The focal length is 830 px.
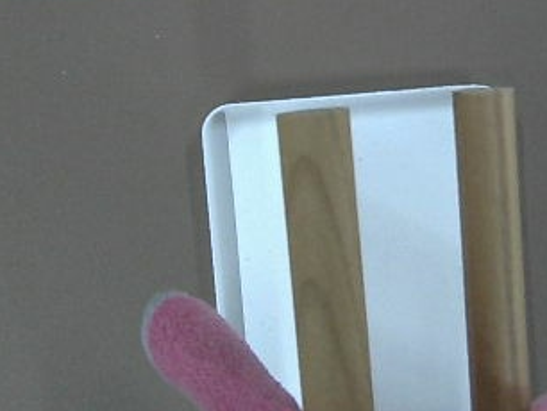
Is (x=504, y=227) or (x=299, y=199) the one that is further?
(x=504, y=227)

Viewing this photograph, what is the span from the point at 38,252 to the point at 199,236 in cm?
5.5

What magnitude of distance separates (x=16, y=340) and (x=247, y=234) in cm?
8.8

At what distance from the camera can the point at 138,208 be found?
30.2 cm

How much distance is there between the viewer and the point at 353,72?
11.48 inches

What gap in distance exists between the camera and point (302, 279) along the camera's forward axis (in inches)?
6.53

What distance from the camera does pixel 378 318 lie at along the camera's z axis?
0.999 feet

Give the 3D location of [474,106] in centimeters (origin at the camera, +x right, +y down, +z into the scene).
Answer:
(4.6, -2.3, 18.8)

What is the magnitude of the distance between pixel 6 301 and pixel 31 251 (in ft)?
0.064

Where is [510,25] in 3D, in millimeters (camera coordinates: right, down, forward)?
(85, -64, 287)

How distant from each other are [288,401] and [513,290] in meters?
0.059

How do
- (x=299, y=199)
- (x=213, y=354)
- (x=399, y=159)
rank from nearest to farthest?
(x=299, y=199) < (x=213, y=354) < (x=399, y=159)

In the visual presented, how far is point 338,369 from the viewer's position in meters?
0.167

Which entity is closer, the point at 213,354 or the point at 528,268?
the point at 213,354

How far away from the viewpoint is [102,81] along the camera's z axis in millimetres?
295

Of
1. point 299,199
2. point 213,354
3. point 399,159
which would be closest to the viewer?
point 299,199

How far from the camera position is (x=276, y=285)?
0.303 meters

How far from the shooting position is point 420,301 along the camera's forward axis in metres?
0.303

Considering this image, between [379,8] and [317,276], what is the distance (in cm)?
15.2

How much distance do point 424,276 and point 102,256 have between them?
0.375 ft

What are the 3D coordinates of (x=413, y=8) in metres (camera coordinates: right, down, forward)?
(0.049, -0.070, 0.287)

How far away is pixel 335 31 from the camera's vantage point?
290mm

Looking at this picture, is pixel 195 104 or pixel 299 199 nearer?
pixel 299 199
